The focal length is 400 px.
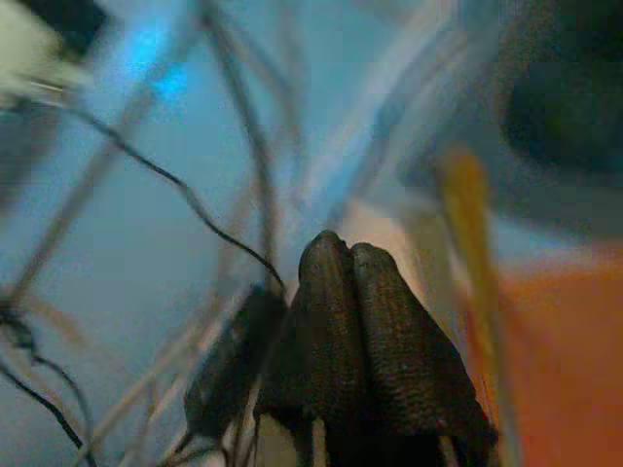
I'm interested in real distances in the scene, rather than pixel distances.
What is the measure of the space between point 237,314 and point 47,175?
196 millimetres

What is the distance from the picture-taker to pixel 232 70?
1.111 ft

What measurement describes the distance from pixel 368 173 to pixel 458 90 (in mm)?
107

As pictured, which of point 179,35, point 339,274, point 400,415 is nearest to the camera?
point 400,415

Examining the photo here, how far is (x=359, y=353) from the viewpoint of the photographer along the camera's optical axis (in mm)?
63

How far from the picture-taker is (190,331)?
0.40 m

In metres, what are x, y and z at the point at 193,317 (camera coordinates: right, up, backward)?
(-0.124, -0.082, -0.399)

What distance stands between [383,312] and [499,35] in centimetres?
35.9

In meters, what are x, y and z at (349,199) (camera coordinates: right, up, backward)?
(0.033, 0.035, -0.383)

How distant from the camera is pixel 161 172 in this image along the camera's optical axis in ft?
1.13

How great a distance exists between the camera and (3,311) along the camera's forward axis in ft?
1.12

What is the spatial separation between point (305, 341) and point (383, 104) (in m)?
0.36

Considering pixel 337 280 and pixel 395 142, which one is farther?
pixel 395 142

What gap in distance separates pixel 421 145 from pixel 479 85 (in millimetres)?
66

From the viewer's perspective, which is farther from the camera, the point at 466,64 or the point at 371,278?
the point at 466,64

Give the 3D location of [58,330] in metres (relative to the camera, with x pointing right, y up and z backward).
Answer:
(-0.238, -0.087, -0.364)

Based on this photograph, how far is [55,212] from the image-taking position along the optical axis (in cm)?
32.1

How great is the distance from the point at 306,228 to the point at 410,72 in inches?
7.21

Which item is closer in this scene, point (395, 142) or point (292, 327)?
point (292, 327)

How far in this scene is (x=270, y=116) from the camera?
0.36 meters

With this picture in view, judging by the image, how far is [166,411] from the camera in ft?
1.31

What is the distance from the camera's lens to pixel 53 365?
1.218 feet

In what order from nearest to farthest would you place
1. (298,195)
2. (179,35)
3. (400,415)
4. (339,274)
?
(400,415)
(339,274)
(179,35)
(298,195)
